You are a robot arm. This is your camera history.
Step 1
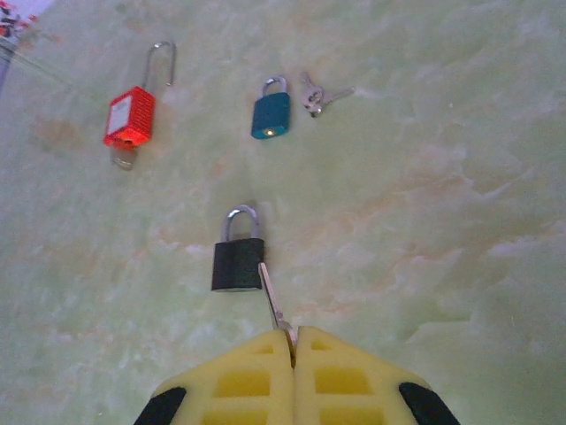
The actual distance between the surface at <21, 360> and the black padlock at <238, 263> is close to 266mm.
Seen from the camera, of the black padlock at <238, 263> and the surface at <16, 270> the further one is the surface at <16, 270>.
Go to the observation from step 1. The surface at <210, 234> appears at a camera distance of 226mm.
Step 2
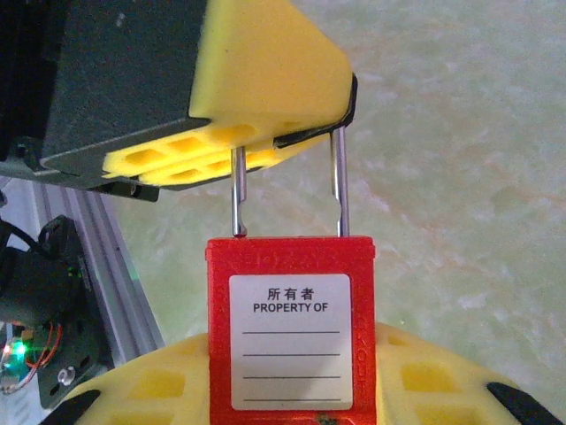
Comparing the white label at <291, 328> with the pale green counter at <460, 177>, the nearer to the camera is the white label.
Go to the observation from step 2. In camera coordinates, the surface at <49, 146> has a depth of 71mm.
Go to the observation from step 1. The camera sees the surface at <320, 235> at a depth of 182mm.
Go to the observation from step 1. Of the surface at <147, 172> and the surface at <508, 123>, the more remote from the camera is the surface at <147, 172>.
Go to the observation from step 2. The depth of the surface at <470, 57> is 259mm.
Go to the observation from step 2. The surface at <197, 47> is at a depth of 66mm.
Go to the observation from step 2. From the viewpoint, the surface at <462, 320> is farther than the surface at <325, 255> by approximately 106mm.
